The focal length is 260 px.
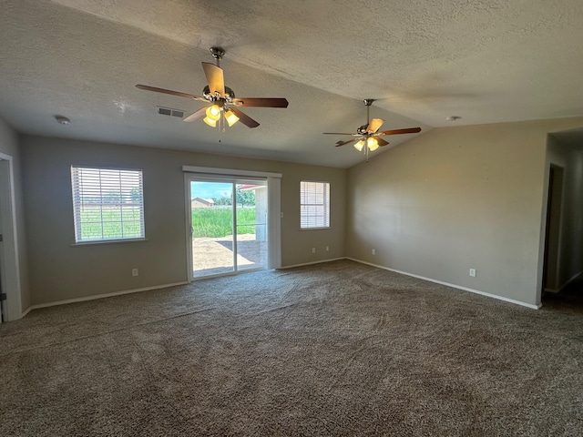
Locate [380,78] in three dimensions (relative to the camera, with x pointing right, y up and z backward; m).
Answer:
(0.91, 1.42, -2.63)

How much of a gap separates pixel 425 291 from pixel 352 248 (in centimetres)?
247

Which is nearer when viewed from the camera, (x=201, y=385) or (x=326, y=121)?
(x=201, y=385)

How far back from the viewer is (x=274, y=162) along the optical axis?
18.4ft

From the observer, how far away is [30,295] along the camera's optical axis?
3.60 metres

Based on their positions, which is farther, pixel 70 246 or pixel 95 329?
pixel 70 246

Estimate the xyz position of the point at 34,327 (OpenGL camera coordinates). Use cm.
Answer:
(-307, -130, -308)

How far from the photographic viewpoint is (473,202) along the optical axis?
14.0 feet

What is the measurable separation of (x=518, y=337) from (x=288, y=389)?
105 inches

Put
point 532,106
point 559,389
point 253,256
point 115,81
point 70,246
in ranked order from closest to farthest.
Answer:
point 559,389 → point 115,81 → point 532,106 → point 70,246 → point 253,256

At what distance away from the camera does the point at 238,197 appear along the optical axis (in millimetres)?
5273

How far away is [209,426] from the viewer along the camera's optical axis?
5.66ft

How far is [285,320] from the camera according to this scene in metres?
3.27

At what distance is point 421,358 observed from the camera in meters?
2.49

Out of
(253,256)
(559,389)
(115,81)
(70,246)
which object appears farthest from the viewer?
(253,256)

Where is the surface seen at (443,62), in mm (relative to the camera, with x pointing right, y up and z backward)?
(1297, 1336, -2205)

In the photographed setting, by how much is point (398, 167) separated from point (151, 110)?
4527mm

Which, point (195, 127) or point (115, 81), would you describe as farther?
point (195, 127)

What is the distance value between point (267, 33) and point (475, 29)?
145 centimetres

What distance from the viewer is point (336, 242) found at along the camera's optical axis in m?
6.67

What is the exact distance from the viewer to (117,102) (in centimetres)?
295

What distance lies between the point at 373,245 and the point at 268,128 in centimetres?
365

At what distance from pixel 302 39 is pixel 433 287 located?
4348mm
